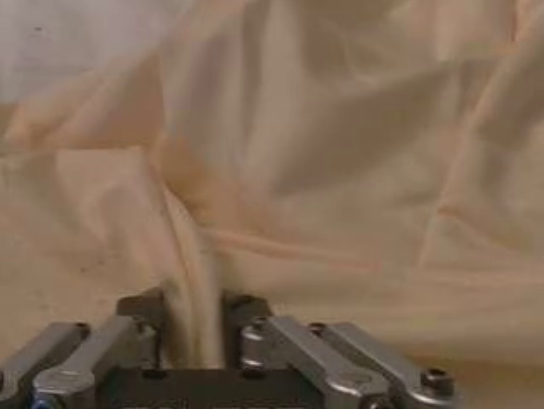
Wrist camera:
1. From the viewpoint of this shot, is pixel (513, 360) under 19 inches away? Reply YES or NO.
YES
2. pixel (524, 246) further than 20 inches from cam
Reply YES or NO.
NO
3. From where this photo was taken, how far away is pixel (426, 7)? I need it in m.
About 0.332 meters
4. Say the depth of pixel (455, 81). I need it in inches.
About 11.2 inches
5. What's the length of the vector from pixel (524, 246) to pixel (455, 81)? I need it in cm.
About 7.5 centimeters
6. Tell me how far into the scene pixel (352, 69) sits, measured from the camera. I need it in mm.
About 287 millimeters
